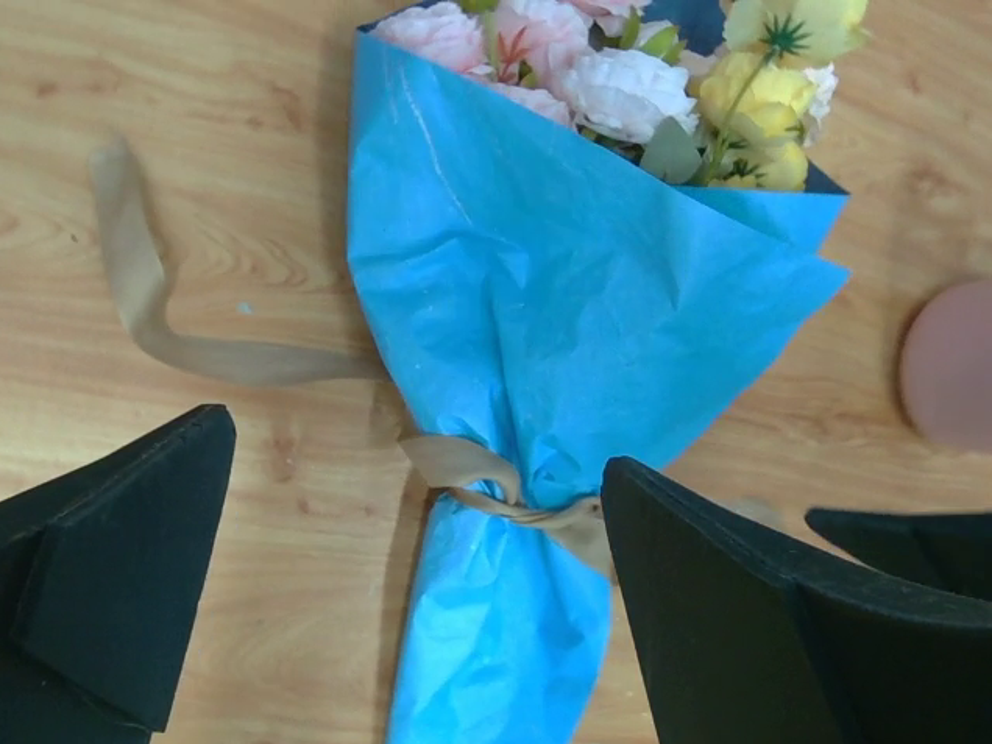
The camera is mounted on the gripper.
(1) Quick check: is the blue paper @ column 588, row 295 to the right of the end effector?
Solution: Yes.
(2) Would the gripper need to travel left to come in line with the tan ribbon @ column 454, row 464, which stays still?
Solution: No.
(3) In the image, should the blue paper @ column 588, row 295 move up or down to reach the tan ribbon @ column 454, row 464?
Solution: Down.
